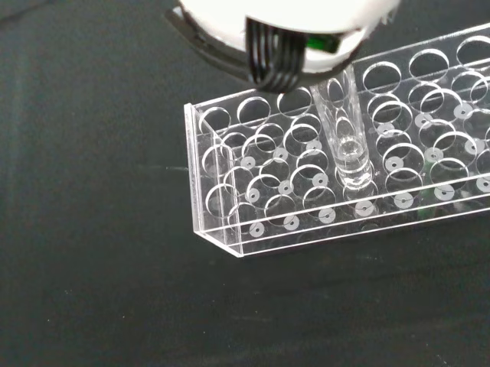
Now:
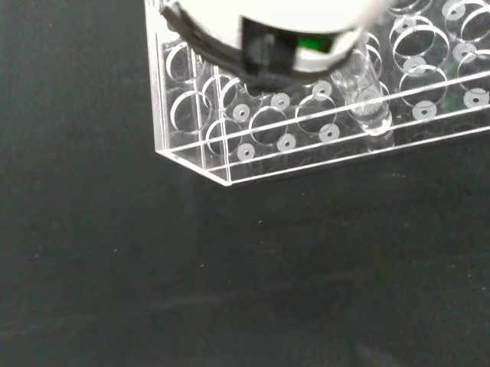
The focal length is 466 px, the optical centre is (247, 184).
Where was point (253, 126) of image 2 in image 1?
[261, 208]
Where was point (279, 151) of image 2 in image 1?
[284, 230]
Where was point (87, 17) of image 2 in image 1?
[109, 108]
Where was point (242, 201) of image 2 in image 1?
[251, 273]
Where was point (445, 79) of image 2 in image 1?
[419, 176]
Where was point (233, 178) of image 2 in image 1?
[244, 251]
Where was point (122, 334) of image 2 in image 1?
out of view
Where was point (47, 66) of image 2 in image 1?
[70, 148]
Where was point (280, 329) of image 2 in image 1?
out of view
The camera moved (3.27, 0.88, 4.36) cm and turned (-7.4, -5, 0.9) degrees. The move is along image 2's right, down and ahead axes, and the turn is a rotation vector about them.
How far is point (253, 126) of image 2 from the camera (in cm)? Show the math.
Match in image 1: (261, 208)
Lens distortion: small
Corrected for the turn = (261, 208) rotated by (7.4, 5, -0.9) degrees = (302, 147)
Shift in x = 302 - 253 = 49 px
Pixels from centre = 302 - 247 = 55 px
Depth = (focal length × move right - pixels from centre × move ahead) / shift = (466 × 3.27 - 55 × 4.36) / 49 = (1523.82 - 239.8) / 49 = 1284.02 / 49 = 26.2 cm
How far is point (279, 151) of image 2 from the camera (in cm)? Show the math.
Match in image 1: (284, 230)
Lens distortion: small
Corrected for the turn = (284, 230) rotated by (7.4, 5, -0.9) degrees = (325, 169)
Shift in x = 325 - 279 = 46 px
Pixels from centre = 325 - 247 = 78 px
Depth = (focal length × move right - pixels from centre × move ahead) / shift = (466 × 3.27 - 78 × 4.36) / 46 = (1523.82 - 340.08) / 46 = 1183.74 / 46 = 25.7 cm
